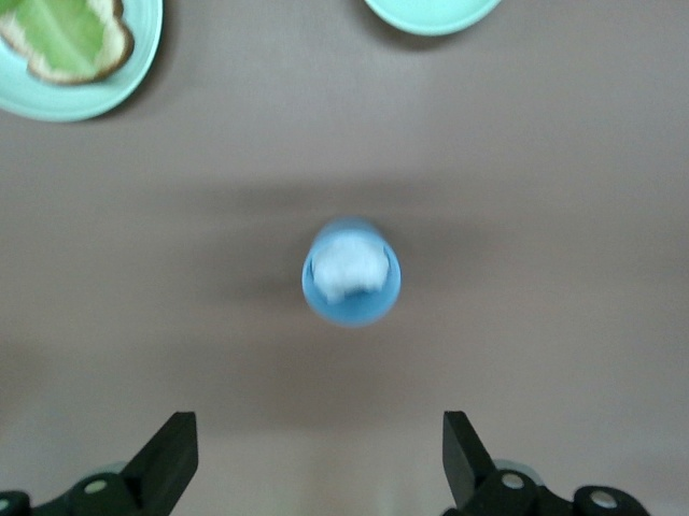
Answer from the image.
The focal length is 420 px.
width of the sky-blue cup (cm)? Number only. 10
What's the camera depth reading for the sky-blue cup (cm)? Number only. 38
